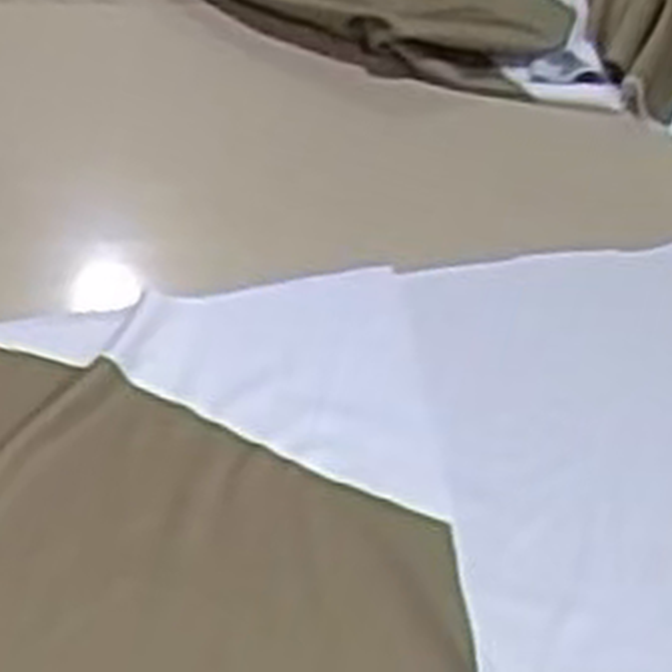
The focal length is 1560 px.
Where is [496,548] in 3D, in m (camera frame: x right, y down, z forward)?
(0.064, 0.085, 0.626)

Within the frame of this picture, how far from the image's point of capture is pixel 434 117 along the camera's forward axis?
0.822m

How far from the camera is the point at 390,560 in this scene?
24.26 inches

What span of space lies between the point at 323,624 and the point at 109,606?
0.082 m

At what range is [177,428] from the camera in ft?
2.116

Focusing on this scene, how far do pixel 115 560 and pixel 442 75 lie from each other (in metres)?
0.349

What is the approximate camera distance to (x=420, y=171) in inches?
31.57

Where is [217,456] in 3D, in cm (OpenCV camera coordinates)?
(-4.9, 5.0, 63.7)

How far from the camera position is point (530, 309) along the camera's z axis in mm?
725

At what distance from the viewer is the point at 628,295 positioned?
739 mm

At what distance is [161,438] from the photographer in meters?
0.639

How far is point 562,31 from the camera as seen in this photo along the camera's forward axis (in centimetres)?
83.0

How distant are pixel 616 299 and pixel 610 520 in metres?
0.136

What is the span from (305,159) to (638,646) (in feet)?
1.058

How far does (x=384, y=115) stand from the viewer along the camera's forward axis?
0.816 metres

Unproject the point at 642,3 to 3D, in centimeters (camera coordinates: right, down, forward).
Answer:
(15.8, -17.2, 83.9)
